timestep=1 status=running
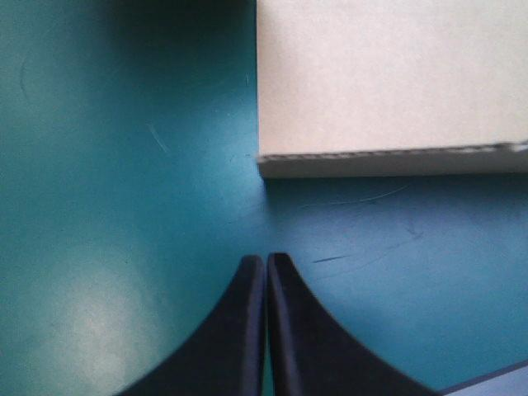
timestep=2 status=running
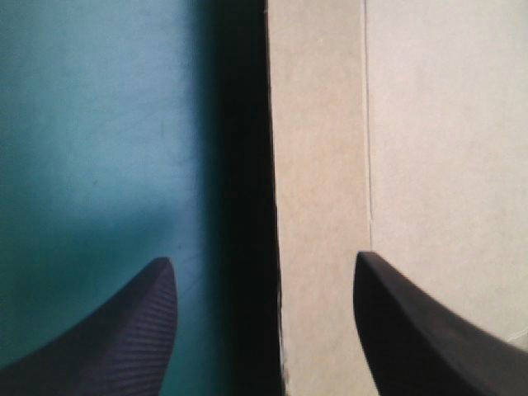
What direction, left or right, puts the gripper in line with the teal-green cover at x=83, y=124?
left
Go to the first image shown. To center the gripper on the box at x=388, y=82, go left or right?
right
